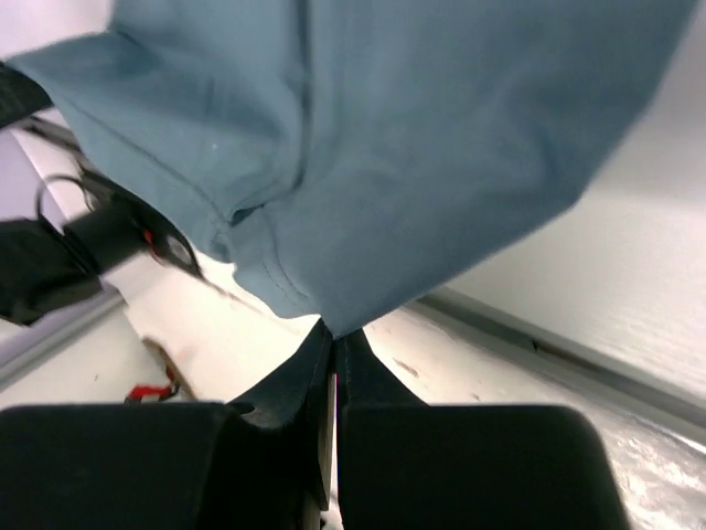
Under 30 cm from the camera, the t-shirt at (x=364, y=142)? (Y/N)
Y

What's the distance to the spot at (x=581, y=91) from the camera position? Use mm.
132 mm

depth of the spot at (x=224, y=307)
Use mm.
457 mm

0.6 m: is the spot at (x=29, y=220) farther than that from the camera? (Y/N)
N

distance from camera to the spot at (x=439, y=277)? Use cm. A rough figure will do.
19 cm

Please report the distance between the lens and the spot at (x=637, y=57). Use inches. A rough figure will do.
5 in

